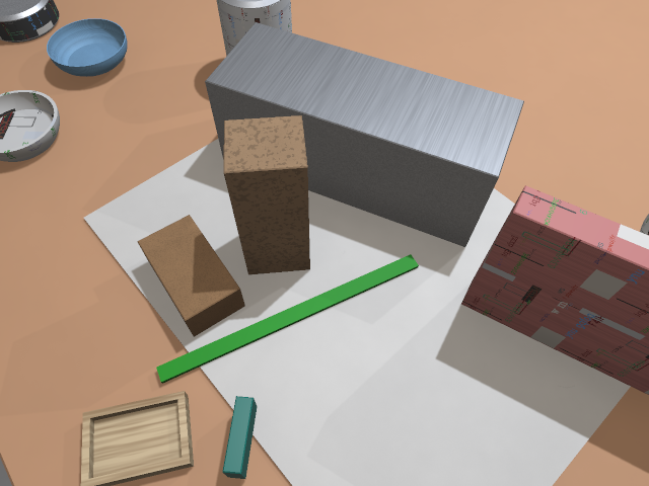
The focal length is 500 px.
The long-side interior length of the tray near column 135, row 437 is 6 centimeters.
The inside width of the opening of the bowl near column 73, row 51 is 8 centimeters.
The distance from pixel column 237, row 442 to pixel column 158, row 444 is 7 centimeters.
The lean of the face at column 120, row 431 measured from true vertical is 90 degrees.
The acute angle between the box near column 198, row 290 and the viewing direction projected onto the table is 36 degrees.
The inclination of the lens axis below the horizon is 58 degrees.
